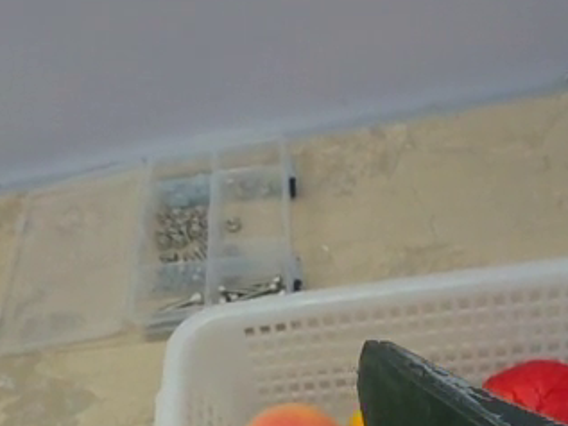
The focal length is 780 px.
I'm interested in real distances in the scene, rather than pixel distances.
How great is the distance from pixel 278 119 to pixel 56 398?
13.89 inches

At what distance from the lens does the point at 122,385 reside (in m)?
0.609

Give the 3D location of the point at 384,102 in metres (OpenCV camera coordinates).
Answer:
(0.092, -0.107, 0.788)

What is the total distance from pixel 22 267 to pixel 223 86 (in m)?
0.262

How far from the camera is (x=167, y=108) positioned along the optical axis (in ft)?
2.554

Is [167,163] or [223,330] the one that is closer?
[223,330]

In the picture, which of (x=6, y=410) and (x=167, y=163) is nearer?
(x=6, y=410)

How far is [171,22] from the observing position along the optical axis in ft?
2.326

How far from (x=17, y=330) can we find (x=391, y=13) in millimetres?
439

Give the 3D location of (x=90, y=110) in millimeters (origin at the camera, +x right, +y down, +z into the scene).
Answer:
(-197, -105, 770)

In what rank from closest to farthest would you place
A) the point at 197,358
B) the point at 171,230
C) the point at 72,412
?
the point at 197,358 < the point at 72,412 < the point at 171,230

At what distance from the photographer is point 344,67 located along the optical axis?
29.99 inches

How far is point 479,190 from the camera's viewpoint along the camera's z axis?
2.269 ft

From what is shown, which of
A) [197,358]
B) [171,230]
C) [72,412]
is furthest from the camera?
[171,230]

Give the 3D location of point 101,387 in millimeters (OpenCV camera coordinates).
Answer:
(-148, 141, 610)

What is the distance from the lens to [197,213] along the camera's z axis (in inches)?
28.31

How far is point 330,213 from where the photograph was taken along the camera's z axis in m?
0.699

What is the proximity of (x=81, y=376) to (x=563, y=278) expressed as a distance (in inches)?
14.30

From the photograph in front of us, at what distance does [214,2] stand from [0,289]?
33.0 cm

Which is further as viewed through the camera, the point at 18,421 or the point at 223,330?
the point at 18,421

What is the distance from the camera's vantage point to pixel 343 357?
0.531 m

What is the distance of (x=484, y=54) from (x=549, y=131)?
96 mm

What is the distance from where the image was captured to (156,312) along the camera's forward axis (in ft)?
2.131
